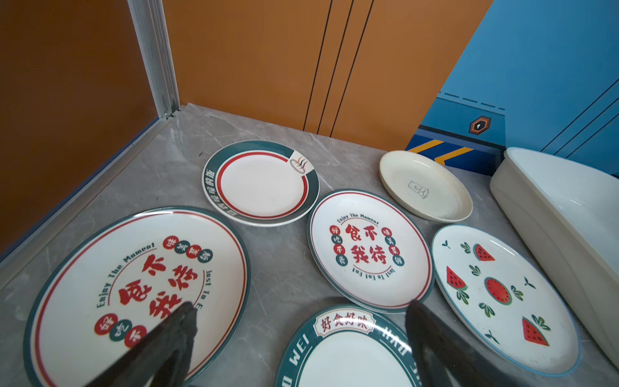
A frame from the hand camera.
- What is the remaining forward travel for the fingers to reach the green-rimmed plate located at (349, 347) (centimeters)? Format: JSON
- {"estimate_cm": 8.7}
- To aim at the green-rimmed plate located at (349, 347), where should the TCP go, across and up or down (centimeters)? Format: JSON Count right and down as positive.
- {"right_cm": 5.8, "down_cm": 18.0}
